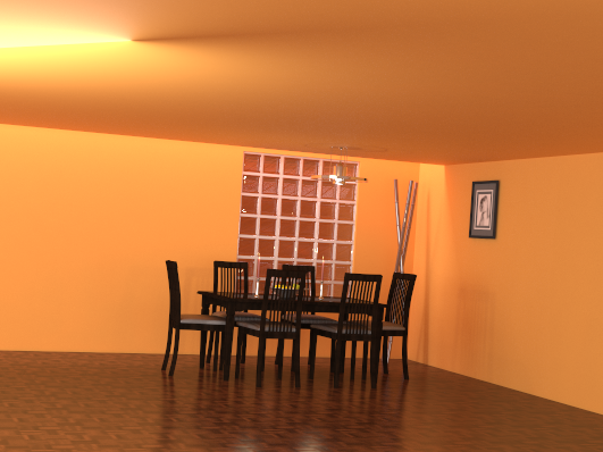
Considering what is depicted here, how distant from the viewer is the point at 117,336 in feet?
26.4

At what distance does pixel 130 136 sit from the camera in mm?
8054

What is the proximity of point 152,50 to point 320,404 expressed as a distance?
301 cm

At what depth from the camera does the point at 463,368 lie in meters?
8.20

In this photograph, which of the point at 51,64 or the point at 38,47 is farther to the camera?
the point at 51,64

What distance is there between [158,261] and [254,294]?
1.08m

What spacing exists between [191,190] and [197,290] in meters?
0.83

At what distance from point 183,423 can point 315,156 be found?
3828mm

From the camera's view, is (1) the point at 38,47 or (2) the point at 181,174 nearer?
(1) the point at 38,47

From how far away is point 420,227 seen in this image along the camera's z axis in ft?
29.5

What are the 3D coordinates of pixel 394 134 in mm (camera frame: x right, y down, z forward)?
(588, -580, 6459)

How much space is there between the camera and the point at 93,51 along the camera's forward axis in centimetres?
400

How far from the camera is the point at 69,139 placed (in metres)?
7.87

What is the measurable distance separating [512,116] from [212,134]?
2.54m

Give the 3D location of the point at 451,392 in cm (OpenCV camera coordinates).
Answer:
(105, 118, 717)

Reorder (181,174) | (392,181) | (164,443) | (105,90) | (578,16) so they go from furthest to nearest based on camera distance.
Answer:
(392,181) > (181,174) > (105,90) > (164,443) > (578,16)

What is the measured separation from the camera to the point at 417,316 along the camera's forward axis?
8946 millimetres

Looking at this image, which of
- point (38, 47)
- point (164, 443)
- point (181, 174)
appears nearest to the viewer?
point (38, 47)

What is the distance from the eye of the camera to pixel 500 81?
4191 mm

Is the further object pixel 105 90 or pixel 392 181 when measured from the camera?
pixel 392 181

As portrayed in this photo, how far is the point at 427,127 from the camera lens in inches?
236

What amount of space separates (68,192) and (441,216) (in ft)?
10.3

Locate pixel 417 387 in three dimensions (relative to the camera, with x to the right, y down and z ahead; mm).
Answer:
(828, 1162, 7275)
